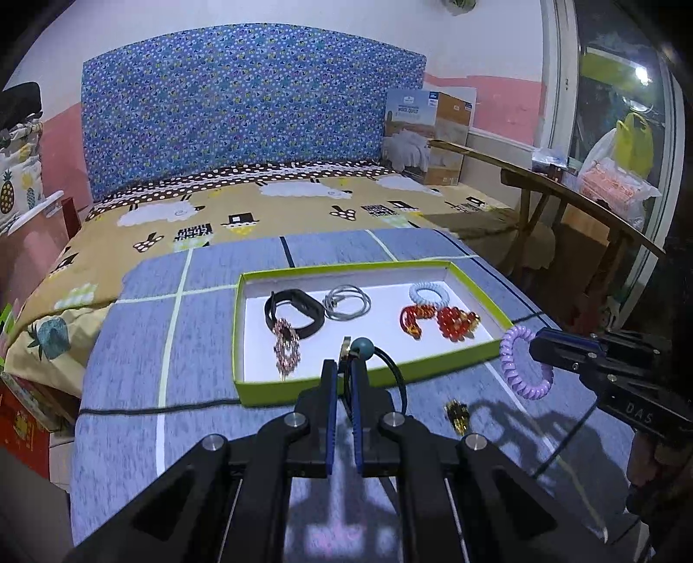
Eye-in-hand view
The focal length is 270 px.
Between the green-rimmed white tray at (x=471, y=352) and the blue headboard at (x=251, y=108), which is nearer the lens?
Answer:
The green-rimmed white tray is closer to the camera.
which of the surface at (x=188, y=317) and the surface at (x=140, y=205) does the camera see from farther away
Answer:
The surface at (x=140, y=205) is farther.
Is the surface at (x=531, y=446) further back in the scene than the surface at (x=351, y=110)?
Answer:
nope
